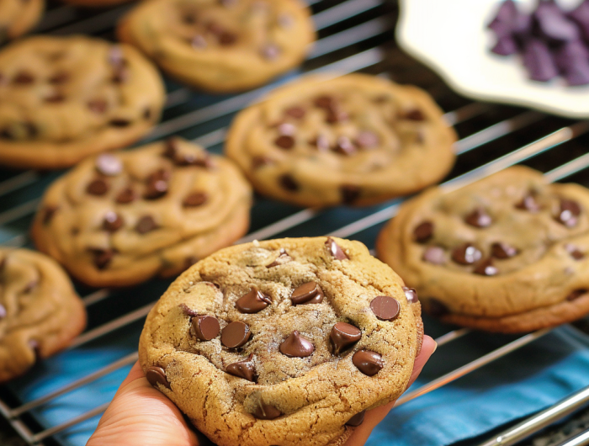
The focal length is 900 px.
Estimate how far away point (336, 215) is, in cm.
44.0
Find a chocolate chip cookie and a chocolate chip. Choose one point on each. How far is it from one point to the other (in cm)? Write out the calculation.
Chocolate chip cookie: pixel (283, 341), depth ~ 26.5 cm
Chocolate chip: pixel (252, 301), depth ~ 26.9 cm
Offset across the image ~ 1.5 cm
Depth offset = 26.9 - 26.5 = 0.4 cm
Total distance = sqrt(offset across the image**2 + depth offset**2) = sqrt(1.5**2 + 0.4**2) = 1.6 cm
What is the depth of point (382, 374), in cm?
25.7
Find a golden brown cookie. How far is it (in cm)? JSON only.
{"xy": [342, 141], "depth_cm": 43.5}
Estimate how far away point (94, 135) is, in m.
0.463
